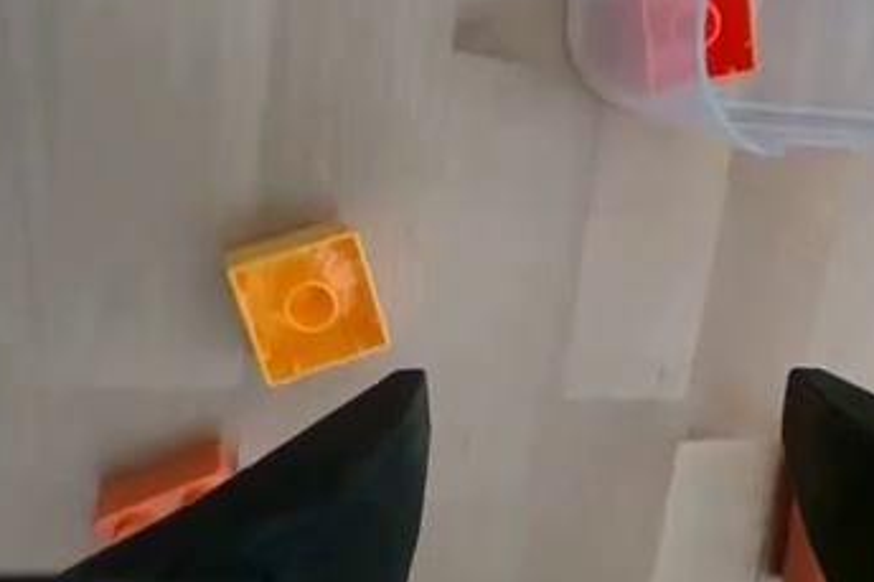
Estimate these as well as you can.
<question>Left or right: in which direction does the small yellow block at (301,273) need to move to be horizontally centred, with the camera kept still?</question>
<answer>Right</answer>
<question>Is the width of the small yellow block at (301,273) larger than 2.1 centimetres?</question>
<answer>Yes</answer>
